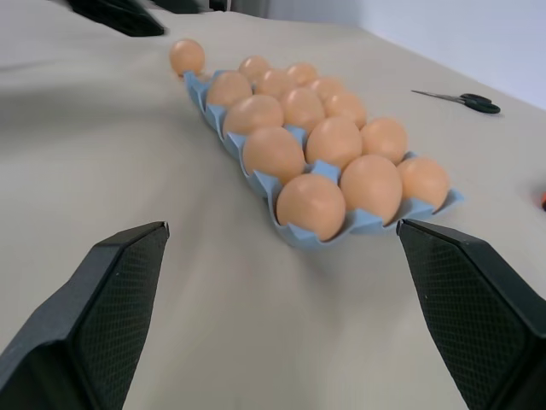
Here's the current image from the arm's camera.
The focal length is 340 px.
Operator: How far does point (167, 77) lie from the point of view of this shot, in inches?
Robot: I'd say 15.2 inches.
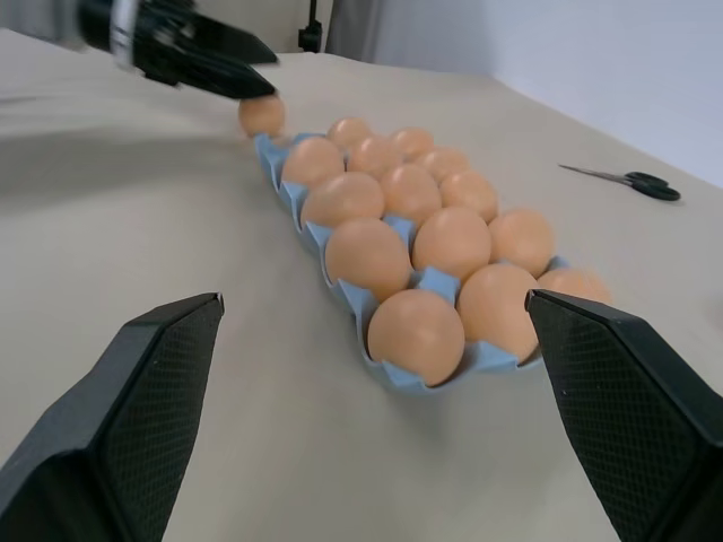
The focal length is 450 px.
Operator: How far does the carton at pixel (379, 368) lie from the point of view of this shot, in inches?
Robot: I'd say 7.0 inches.
